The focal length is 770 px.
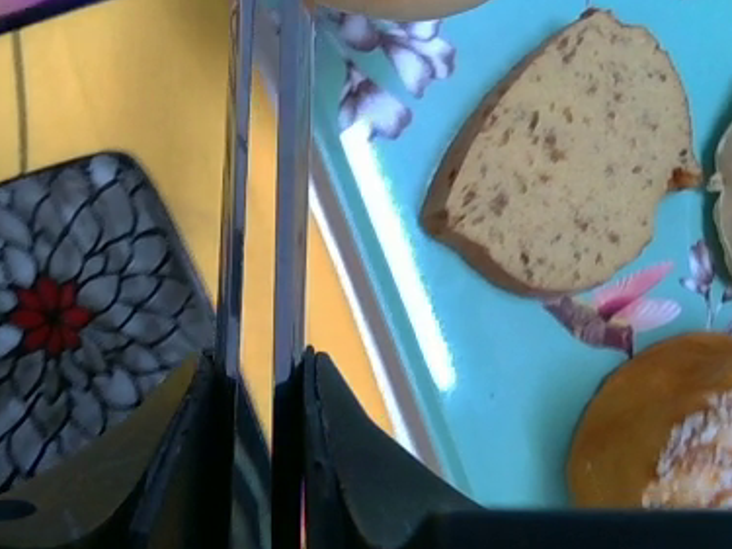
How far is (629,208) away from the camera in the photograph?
307 mm

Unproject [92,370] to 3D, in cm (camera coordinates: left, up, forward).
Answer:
(10.1, -3.5, 27.4)

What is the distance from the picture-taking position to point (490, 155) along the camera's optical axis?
0.963 feet

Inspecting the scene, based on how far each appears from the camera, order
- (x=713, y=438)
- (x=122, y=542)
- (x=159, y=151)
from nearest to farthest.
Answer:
(x=122, y=542)
(x=713, y=438)
(x=159, y=151)

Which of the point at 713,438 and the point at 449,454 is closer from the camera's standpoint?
the point at 713,438

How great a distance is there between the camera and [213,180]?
0.290 metres

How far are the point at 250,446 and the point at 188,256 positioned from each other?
73mm

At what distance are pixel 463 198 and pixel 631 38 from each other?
0.304ft

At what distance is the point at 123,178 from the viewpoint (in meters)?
0.262

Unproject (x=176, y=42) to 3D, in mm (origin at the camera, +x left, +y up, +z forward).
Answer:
(73, 89, 288)

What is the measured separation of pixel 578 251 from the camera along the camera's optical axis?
11.92 inches

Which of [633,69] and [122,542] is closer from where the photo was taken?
[122,542]

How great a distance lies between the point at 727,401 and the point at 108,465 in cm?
23.5

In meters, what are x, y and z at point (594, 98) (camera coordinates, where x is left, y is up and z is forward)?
(-0.087, 0.067, 0.303)

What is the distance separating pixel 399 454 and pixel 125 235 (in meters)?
0.200

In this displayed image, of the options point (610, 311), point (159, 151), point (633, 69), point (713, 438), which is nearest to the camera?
point (713, 438)

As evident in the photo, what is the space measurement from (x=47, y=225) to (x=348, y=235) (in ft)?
0.374

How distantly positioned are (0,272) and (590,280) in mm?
221

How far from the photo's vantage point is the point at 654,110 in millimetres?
310

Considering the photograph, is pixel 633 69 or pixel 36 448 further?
pixel 633 69

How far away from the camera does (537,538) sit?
0.112 feet

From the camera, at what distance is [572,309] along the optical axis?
32.7cm

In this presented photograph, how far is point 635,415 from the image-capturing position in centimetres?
30.0
